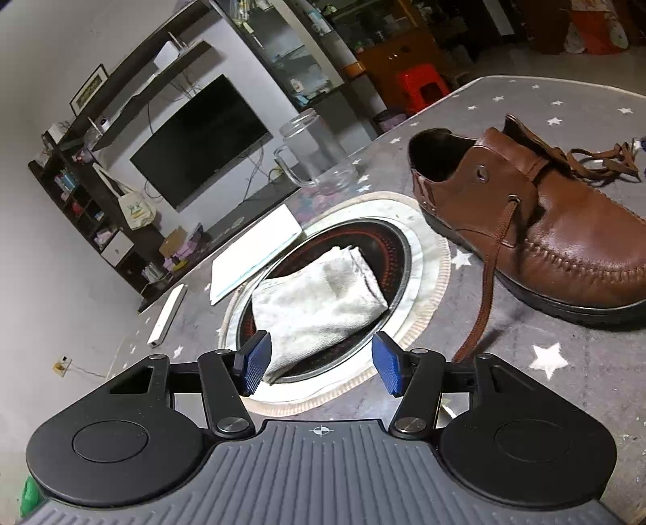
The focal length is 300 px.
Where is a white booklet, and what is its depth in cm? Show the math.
Position in the image: (254, 246)
Edge pixels: (210, 284), (294, 217)
Size in the image = sqrt((294 - 210)^2 + (284 - 217)^2) = 107 px
Actual size: about 19.2 cm
Distance from the camera = focal length * actual size / size in the image = 300 * 19.2 / 107 = 53.8 cm
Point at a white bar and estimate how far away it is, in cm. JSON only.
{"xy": [168, 319], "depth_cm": 51.1}
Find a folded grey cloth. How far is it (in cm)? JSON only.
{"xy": [319, 299], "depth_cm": 30.4}
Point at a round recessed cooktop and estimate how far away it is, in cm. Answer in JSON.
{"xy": [408, 259], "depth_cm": 28.9}
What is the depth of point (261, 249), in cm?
49.4
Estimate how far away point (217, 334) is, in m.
0.390
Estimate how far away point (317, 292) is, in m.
0.310
